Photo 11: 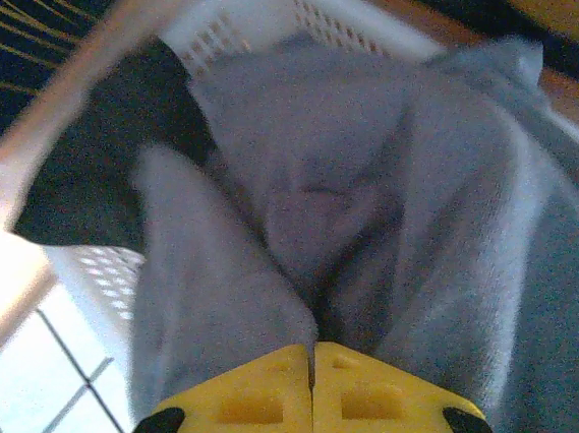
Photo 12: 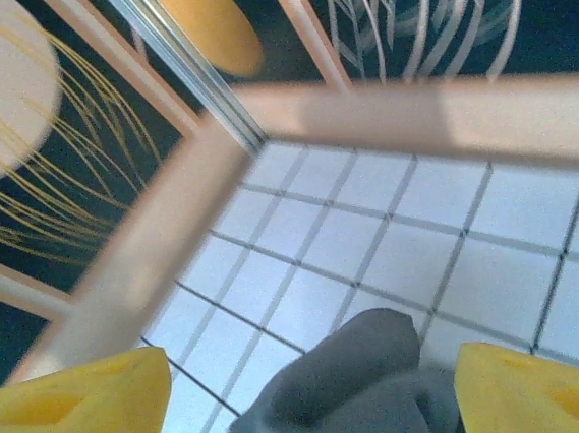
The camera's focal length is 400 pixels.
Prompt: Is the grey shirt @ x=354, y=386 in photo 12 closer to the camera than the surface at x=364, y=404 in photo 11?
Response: no

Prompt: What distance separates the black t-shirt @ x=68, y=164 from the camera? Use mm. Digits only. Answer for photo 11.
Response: 287

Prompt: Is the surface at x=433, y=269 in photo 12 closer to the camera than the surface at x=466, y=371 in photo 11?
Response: no

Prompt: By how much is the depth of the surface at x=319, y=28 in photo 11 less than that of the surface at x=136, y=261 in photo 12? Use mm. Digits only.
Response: 380

